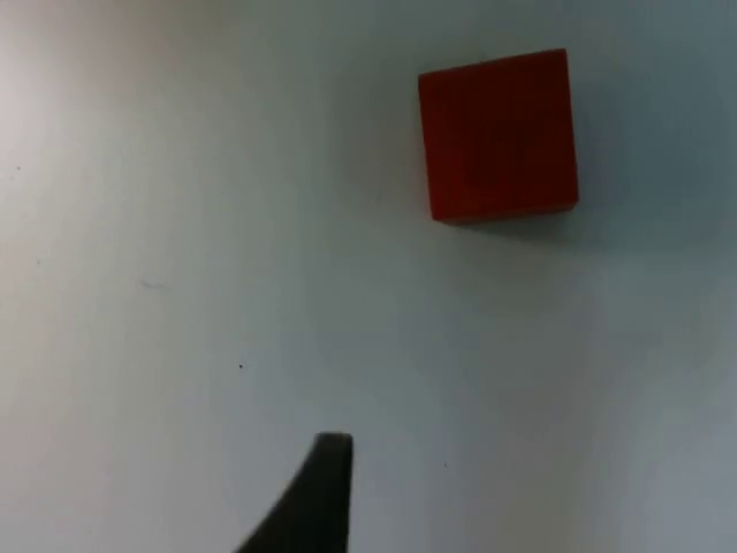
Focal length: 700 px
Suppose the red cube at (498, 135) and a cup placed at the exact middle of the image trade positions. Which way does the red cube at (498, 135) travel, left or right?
left

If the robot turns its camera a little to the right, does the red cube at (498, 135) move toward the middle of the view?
yes

